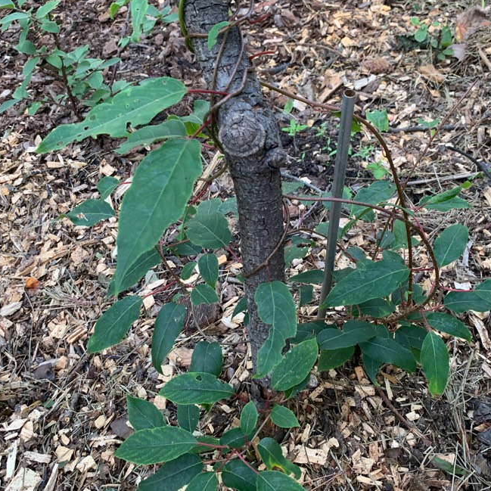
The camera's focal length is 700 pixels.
* **the large green leaf at (155, 199)/the point at (237, 50) farther from lens:** The point at (237, 50).
* **the sunlit leaf at (156, 445) z-depth:** 94.6 cm.
* **farther-by the point at (466, 385) vs the point at (269, 236):** 27.5 cm.
* **the knot on trunk at (242, 134) range from camera:** 88.0 cm.
* **d(the sunlit leaf at (156, 445), the large green leaf at (155, 199)):** 40.3 cm.
* **distance from camera to the point at (191, 152):** 76.8 cm.
